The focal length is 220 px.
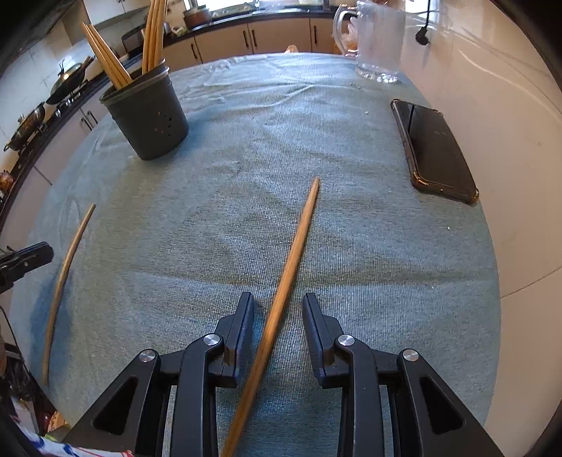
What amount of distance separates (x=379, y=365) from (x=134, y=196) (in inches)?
9.65

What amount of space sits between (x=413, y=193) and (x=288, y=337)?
0.152 meters

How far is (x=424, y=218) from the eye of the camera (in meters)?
0.143

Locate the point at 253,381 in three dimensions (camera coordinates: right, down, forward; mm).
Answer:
(-14, 80, 106)

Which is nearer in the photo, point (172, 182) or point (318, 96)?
point (172, 182)

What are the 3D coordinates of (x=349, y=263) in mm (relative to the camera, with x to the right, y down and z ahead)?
(48, 13, 136)

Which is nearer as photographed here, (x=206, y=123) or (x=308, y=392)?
(x=308, y=392)

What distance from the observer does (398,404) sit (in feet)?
0.177

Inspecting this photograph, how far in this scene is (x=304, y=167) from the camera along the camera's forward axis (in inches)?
6.93

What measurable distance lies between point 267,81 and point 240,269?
29.6cm

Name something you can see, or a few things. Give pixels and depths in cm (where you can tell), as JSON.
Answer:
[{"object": "dark phone", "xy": [436, 151], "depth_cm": 16.3}, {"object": "dark perforated utensil holder", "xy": [151, 120], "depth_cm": 16.9}, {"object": "clear glass jug", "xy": [378, 42]}]

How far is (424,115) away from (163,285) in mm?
338

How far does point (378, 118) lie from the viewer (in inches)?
8.01

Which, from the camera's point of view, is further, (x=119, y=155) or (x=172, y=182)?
(x=119, y=155)

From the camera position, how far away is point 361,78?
0.261 meters

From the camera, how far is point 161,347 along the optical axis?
0.396 feet

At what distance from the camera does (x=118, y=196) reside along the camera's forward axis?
0.193 metres

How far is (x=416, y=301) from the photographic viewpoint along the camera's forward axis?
0.117m
